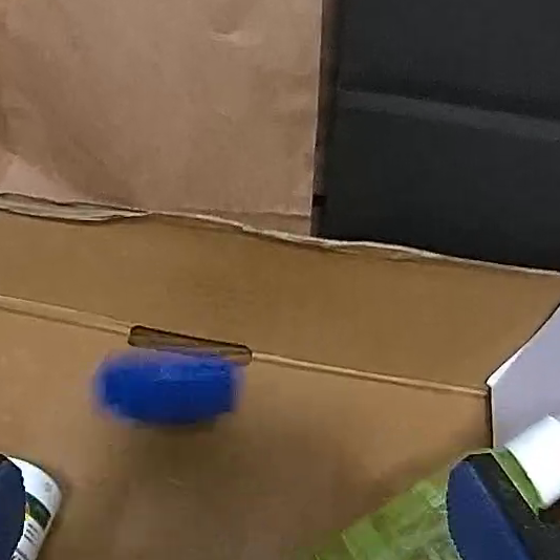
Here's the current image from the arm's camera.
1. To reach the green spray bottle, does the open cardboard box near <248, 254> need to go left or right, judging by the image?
right
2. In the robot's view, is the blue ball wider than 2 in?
no
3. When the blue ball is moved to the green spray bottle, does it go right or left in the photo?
right
